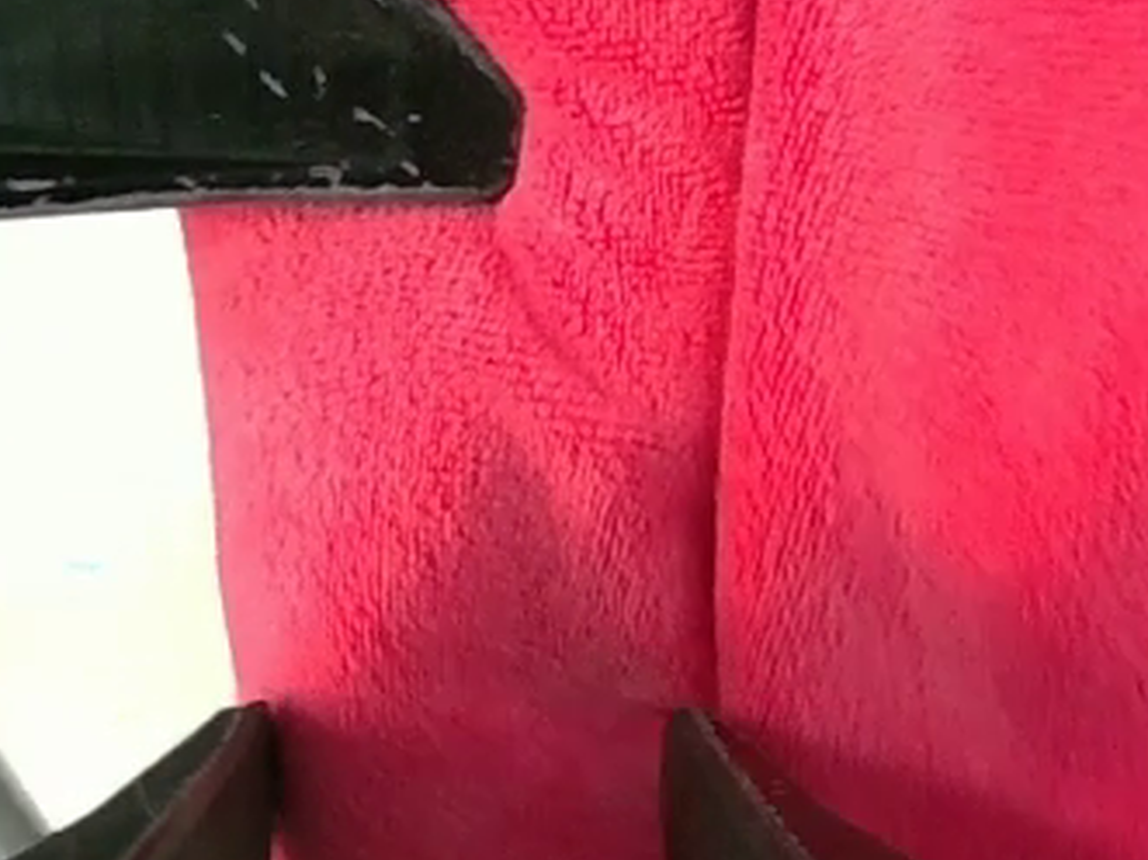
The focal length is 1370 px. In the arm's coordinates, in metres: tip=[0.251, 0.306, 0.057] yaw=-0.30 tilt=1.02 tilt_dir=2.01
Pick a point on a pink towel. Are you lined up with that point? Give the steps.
Pink towel: pixel (986, 365)
Going straight down, the gripper lands at: (500, 731)
Offset right in the picture ~ 0.040 m
Offset up in the picture ~ 0.041 m
Picture right, in the arm's axes = (cos(yaw), sin(yaw)) = (cos(-0.30), sin(-0.30)) = (0.955, -0.296)
Picture up, in the arm's axes = (-sin(yaw), cos(yaw)) = (0.296, 0.955)
Move = offset right * picture right + offset up * picture up = 0.040 * (0.955, -0.296) + 0.041 * (0.296, 0.955) = (0.050, 0.027) m
Target = tip + move = (0.251, 0.306) + (0.050, 0.027) = (0.301, 0.333) m
Distance to move = sqrt(0.050**2 + 0.027**2) = 0.057 m
Lined up (within 0.02 m)? 0.057 >= 0.02, so no
